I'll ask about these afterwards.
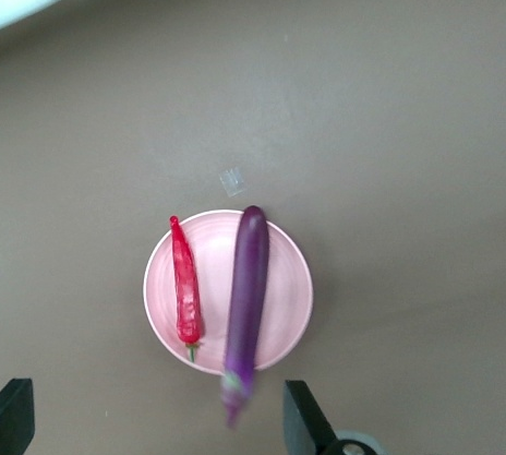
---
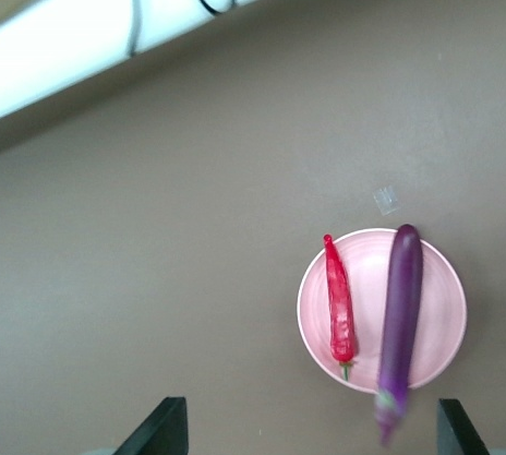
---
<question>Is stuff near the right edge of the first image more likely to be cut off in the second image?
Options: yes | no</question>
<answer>yes</answer>
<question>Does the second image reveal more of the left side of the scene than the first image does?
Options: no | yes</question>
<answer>yes</answer>
